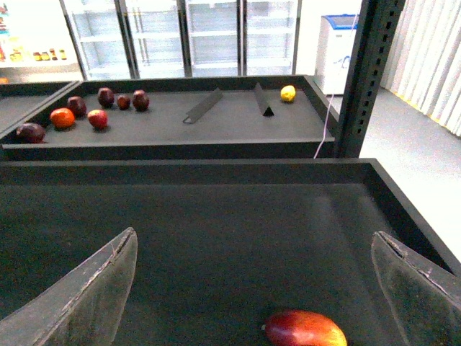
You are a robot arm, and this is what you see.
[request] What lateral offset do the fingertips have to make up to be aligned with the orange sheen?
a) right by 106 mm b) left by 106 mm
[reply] a) right by 106 mm
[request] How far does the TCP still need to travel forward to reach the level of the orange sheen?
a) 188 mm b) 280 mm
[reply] a) 188 mm
